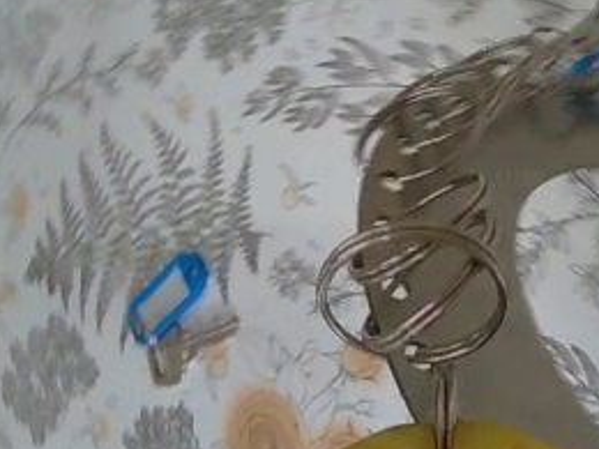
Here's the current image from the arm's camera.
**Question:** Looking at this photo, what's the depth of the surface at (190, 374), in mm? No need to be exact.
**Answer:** 373 mm.

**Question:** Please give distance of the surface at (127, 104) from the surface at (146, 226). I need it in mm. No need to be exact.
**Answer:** 57 mm.

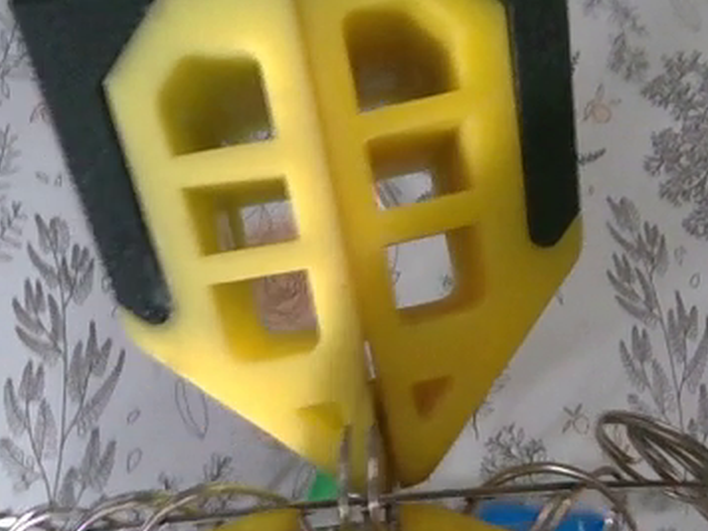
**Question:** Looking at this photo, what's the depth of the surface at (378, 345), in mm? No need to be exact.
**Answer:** 87 mm.

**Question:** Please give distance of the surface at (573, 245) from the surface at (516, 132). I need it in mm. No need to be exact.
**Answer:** 15 mm.

